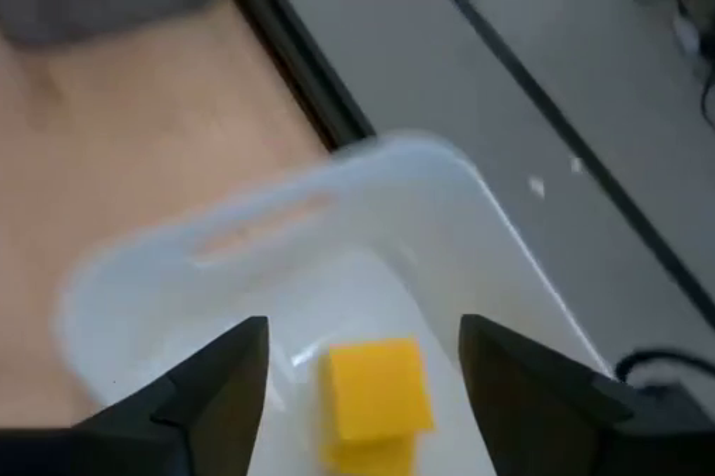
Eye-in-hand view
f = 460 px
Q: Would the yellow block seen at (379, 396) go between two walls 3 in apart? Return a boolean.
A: true
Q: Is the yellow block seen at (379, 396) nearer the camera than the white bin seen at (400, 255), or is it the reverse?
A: the yellow block
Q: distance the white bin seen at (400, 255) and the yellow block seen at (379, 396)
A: ~2.9 in
